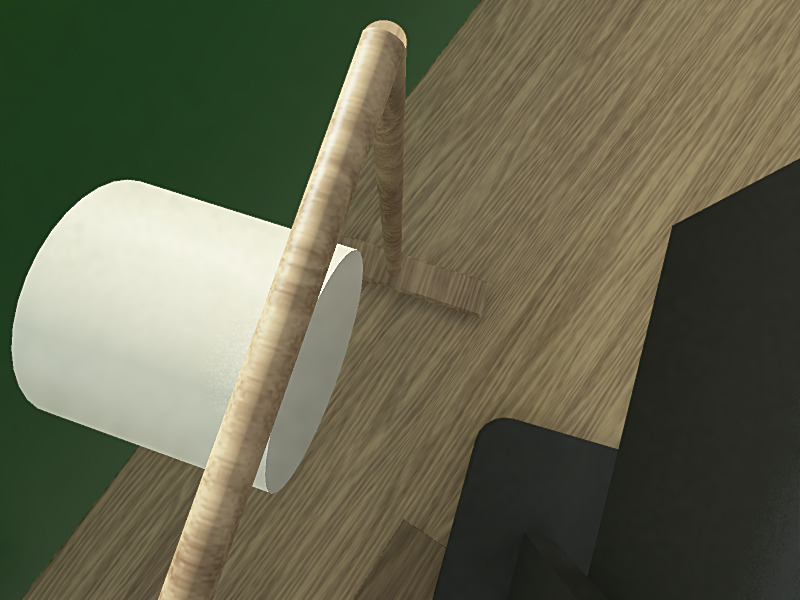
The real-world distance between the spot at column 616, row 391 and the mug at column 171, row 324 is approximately 413 mm.
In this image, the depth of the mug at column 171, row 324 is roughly 175 mm.
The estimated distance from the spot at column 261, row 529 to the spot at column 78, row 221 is 365 mm.
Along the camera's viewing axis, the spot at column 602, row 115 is 527 mm out.
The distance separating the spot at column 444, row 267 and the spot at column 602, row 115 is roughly 194 mm.
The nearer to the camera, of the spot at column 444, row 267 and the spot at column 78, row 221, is the spot at column 78, row 221.
